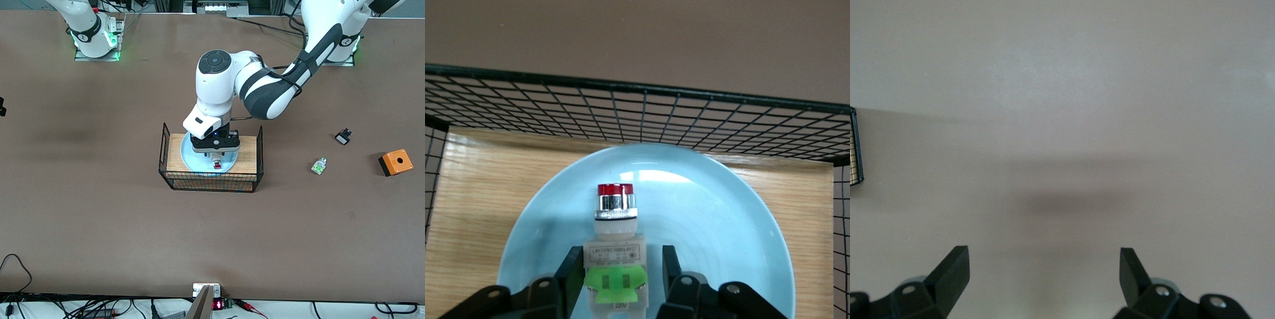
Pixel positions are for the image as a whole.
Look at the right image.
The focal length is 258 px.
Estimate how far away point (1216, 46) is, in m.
0.518
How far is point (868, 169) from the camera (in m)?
0.545
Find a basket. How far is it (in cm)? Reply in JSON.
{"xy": [855, 149], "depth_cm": 52.7}
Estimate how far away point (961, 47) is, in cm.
50.7
